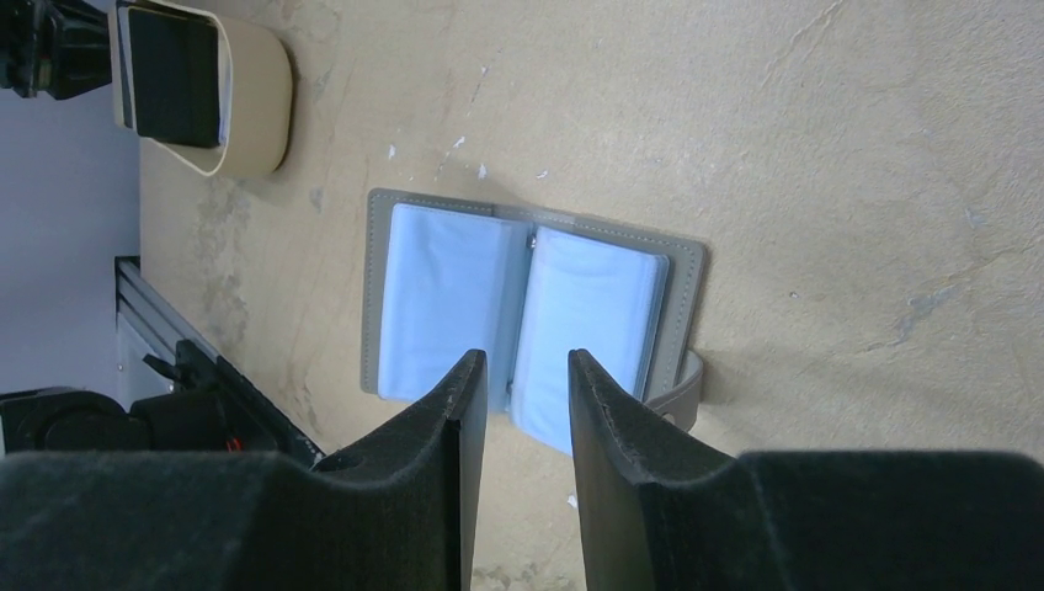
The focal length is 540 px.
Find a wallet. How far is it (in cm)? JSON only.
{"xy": [527, 283], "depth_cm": 24.1}
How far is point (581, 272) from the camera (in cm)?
21.8
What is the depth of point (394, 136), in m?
0.299
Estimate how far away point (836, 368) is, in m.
0.177
